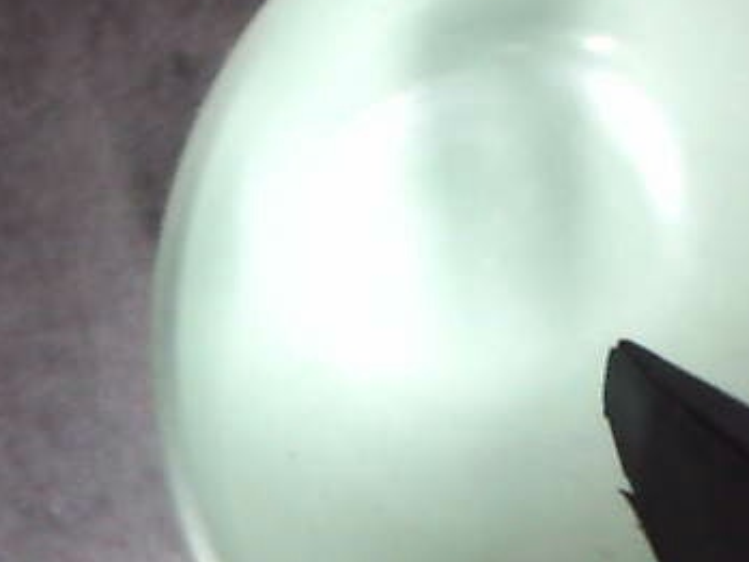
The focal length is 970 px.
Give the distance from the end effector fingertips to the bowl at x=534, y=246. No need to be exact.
around 8 centimeters

